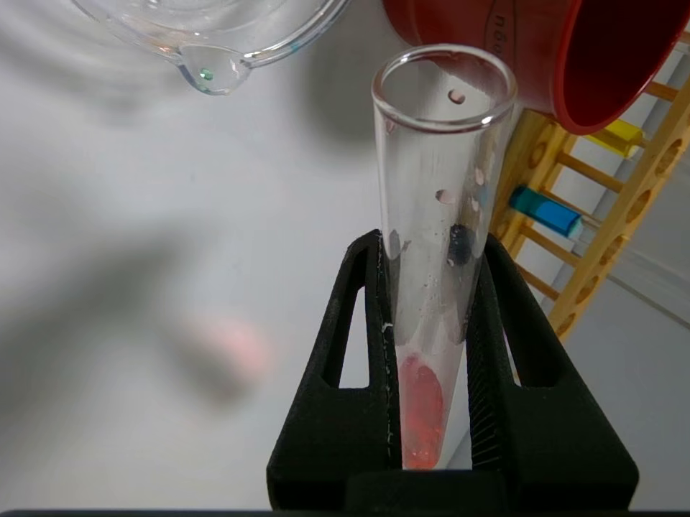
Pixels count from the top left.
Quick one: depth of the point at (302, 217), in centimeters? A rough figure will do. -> Estimated at 23 centimeters.
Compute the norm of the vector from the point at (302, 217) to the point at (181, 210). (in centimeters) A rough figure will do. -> My estimate is 6 centimeters.
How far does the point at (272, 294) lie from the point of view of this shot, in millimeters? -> That's 248 millimeters.
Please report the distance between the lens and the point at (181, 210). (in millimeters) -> 188 millimeters from the camera.
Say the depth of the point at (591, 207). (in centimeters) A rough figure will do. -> Maybe 45 centimeters.
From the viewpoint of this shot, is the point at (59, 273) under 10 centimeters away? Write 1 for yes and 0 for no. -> 0
